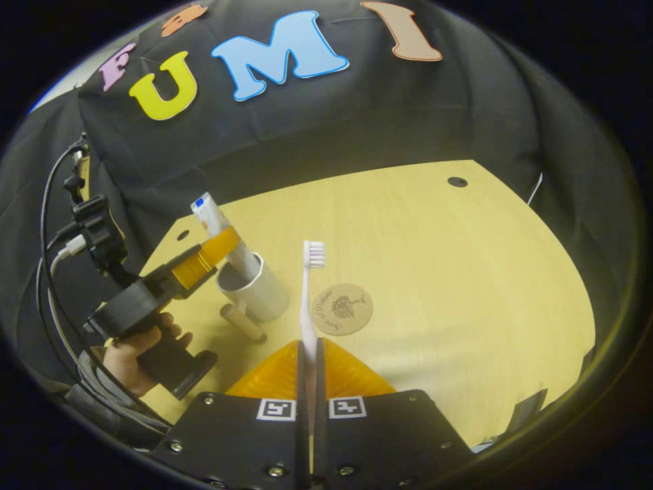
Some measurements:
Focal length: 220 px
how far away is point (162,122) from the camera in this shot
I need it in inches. Approximately 19.4 in.
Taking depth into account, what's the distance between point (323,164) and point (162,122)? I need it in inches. Approximately 24.6 in.
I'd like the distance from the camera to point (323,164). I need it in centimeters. Approximately 61.8 cm.
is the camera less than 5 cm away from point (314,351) No.
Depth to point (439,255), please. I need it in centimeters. Approximately 31.1 cm.
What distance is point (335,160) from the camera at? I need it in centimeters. Approximately 60.4 cm.
